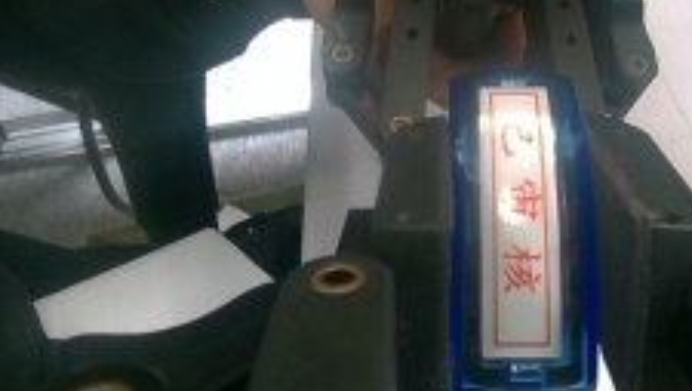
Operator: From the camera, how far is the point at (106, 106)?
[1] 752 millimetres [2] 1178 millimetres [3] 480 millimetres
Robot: [3]
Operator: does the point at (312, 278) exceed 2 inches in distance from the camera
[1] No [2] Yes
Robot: [2]
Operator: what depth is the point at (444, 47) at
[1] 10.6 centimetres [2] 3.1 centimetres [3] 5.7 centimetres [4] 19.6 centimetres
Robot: [4]
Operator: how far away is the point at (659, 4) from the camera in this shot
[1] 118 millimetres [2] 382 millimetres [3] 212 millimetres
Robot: [2]
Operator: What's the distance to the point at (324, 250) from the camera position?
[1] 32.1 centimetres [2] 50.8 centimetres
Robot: [1]
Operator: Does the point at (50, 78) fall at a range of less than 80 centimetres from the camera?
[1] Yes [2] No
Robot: [1]
